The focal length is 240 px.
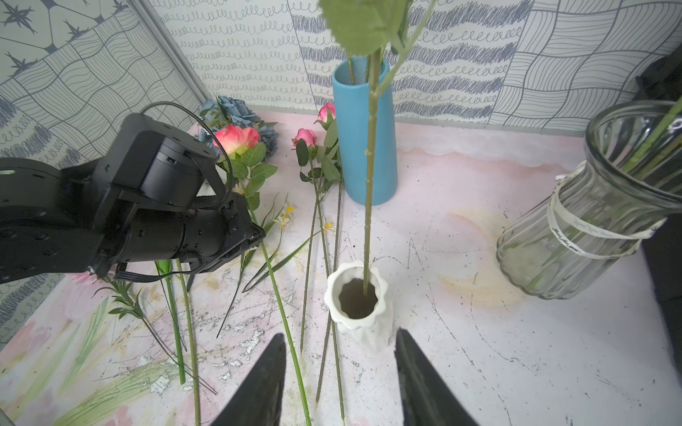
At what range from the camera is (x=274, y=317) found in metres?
0.372

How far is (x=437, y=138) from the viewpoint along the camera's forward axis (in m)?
0.498

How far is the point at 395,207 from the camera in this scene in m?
0.433

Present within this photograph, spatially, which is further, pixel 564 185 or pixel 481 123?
pixel 481 123

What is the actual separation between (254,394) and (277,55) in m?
0.643

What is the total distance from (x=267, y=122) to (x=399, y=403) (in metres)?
0.564

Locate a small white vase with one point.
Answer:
[356,299]

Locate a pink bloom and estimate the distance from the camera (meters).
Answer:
(236,138), 0.353 meters

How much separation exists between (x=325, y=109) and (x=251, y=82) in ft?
0.867

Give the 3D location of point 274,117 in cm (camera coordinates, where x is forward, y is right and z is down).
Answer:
(64.3, -17.0, -22.8)

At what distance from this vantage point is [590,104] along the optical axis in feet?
1.392

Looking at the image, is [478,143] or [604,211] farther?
[478,143]

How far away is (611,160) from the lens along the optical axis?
21.4cm

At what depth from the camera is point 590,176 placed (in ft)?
0.668

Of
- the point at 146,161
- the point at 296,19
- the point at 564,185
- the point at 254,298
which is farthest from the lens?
the point at 296,19

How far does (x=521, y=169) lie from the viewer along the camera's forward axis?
42.5 centimetres

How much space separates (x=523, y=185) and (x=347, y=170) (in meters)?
0.304

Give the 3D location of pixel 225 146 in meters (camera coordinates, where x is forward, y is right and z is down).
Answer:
(0.355, -0.168, -0.087)

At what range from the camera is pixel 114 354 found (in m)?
0.387
